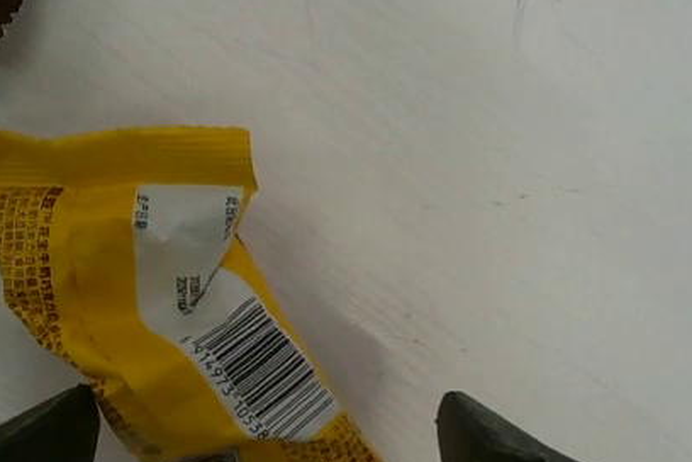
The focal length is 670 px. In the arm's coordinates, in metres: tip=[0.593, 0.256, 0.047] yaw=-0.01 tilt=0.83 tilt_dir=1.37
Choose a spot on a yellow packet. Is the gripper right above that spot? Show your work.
Yellow packet: pixel (175, 355)
Going straight down, the gripper lands at: (265, 404)
Offset right in the picture ≈ -0.020 m
Offset up in the picture ≈ 0.014 m
Picture right, in the arm's axes = (cos(yaw), sin(yaw)) = (cos(-0.01), sin(-0.01)) = (1.000, -0.010)
Picture up, in the arm's axes = (-sin(yaw), cos(yaw)) = (0.010, 1.000)
Move = offset right × picture right + offset up × picture up = -0.020 × (1.000, -0.010) + 0.014 × (0.010, 1.000) = (-0.020, 0.014) m
New position = tip + move = (0.593, 0.256) + (-0.020, 0.014) = (0.573, 0.270) m
Distance to move = √((-0.020)² + 0.014²) = 0.024 m
Lined up (within 0.02 m)? 0.024 ≥ 0.02, so no
